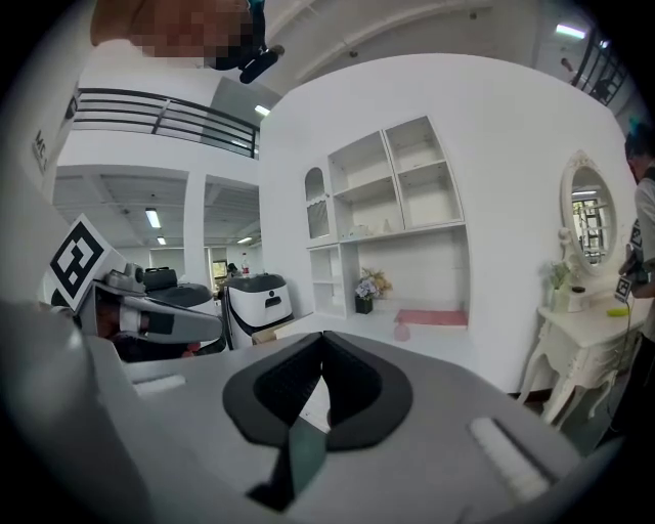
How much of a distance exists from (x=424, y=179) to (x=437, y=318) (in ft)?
2.554

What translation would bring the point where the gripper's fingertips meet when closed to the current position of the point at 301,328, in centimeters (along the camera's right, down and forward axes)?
(-15.5, 35.8, 79.2)

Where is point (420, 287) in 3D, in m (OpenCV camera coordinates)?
(0.580, 0.164, 0.884)

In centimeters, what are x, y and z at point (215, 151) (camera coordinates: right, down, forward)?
(-135.7, -131.8, 139.7)

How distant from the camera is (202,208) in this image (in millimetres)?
1342

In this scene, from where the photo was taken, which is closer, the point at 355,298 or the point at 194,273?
the point at 355,298

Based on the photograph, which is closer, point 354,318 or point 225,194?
point 354,318

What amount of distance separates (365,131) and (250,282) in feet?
4.808

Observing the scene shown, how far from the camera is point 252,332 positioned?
42.02 inches

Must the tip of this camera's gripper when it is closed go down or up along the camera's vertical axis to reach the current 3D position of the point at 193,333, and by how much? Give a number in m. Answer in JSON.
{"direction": "down", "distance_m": 0.019}

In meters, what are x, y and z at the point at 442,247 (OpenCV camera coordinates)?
(0.674, -0.081, 0.787)

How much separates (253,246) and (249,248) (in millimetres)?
236

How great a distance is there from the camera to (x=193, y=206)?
4.174 ft

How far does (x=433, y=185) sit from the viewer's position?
2.504 ft

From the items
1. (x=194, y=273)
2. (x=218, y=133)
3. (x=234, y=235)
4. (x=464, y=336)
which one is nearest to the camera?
(x=464, y=336)

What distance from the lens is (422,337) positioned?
612mm

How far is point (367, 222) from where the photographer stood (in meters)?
1.045

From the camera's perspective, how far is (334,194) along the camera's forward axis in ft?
3.019

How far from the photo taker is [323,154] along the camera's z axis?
0.946 meters

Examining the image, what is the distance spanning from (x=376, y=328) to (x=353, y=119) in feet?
4.916

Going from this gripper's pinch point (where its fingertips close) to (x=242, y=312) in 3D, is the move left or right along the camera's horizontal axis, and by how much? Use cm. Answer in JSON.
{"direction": "left", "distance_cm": 67.2}

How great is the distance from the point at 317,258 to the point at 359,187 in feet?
1.864

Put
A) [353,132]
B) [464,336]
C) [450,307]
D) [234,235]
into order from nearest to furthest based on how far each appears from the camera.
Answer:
[464,336] < [450,307] < [353,132] < [234,235]

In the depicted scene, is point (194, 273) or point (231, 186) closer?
point (194, 273)

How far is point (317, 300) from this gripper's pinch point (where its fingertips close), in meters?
1.033

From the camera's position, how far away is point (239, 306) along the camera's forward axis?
1111 millimetres

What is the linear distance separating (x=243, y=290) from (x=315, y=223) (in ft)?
2.506
